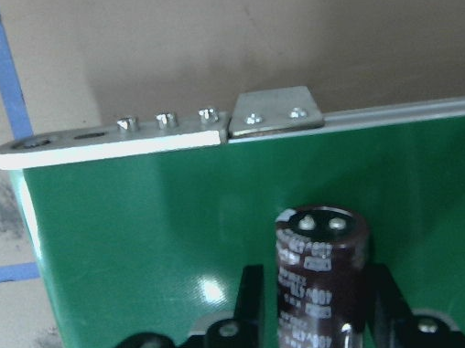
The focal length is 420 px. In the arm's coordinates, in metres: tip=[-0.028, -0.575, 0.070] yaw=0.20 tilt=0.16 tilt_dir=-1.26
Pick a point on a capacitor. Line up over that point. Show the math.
Capacitor: pixel (321, 275)
Going straight down, the gripper lands at: (313, 290)
Offset right in the picture ≈ 0.000 m
Offset up in the picture ≈ 0.022 m
Picture right, in the arm's axes = (cos(yaw), sin(yaw)) = (cos(0.20), sin(0.20)) = (0.980, 0.199)
Picture up, in the arm's axes = (-sin(yaw), cos(yaw)) = (-0.199, 0.980)
Move = offset right * picture right + offset up * picture up = 0.000 * (0.980, 0.199) + 0.022 * (-0.199, 0.980) = (-0.004, 0.022) m
New position = tip + move = (-0.028, -0.575) + (-0.004, 0.022) = (-0.032, -0.553) m
Length of the move = sqrt((-0.004)^2 + 0.022^2) = 0.022 m
Lined up to begin with (within 0.02 m)? 0.022 >= 0.02, so no
